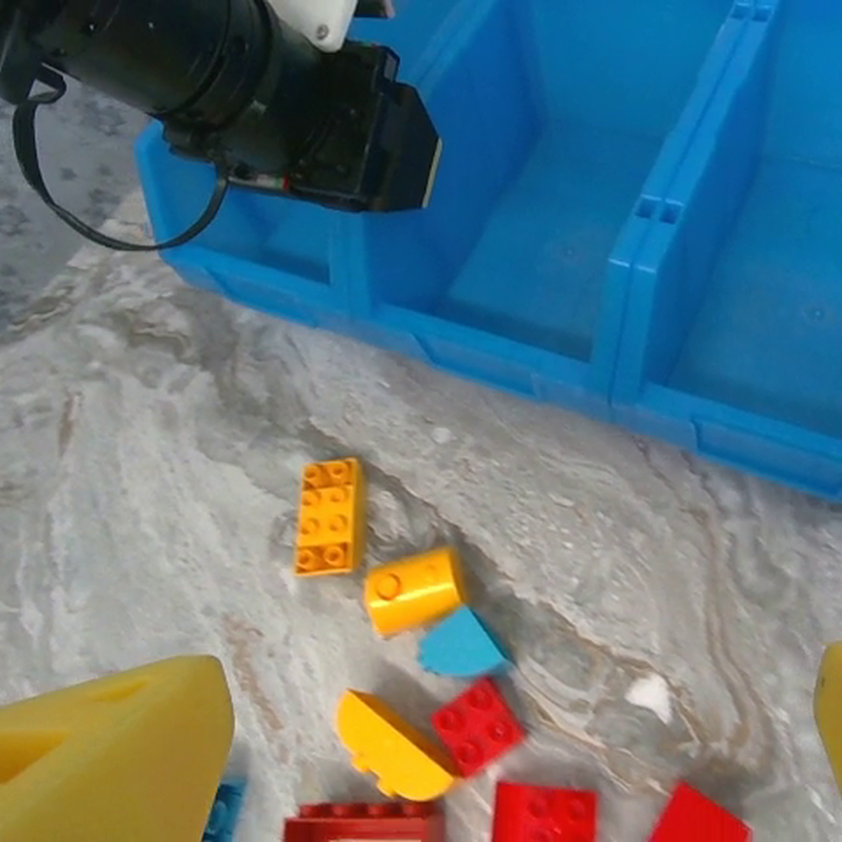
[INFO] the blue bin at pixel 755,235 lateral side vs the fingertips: right
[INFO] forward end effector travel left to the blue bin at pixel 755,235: 340 mm
